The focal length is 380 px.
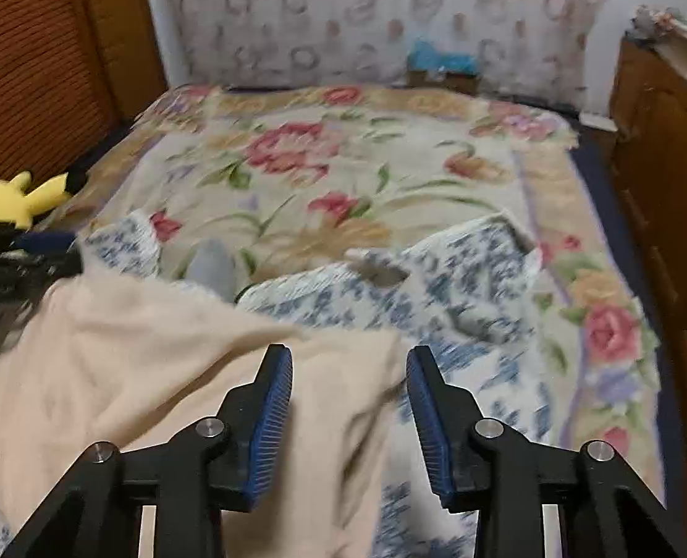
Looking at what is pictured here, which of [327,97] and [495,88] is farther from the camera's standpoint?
[495,88]

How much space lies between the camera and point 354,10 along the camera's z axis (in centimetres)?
155.2

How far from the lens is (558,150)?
3.357ft

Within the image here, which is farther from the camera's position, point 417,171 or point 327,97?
point 327,97

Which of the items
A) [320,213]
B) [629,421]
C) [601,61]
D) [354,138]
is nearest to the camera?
[629,421]

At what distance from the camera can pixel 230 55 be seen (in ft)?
6.070

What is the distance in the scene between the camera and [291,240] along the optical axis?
0.834 m

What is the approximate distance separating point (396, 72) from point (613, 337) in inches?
64.62

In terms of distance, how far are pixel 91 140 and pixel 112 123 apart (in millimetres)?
118

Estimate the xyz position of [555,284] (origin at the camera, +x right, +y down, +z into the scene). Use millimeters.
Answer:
(416, 13, 696)

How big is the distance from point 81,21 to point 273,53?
3.705 feet

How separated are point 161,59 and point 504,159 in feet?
6.121

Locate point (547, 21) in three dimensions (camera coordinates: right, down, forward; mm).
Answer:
(927, -1159, 1324)

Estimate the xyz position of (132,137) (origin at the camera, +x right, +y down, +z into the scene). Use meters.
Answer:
(-0.741, -0.489, 1.172)

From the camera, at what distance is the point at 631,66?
1223mm

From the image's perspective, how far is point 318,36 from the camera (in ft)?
5.546

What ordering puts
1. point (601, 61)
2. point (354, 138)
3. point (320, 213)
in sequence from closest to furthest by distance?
point (320, 213), point (354, 138), point (601, 61)

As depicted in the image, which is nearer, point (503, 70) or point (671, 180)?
point (671, 180)

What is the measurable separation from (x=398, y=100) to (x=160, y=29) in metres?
1.511

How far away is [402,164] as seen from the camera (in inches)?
39.18

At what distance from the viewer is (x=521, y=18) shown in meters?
1.361

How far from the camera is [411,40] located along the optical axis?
5.271ft

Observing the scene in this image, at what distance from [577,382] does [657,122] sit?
50.19 inches
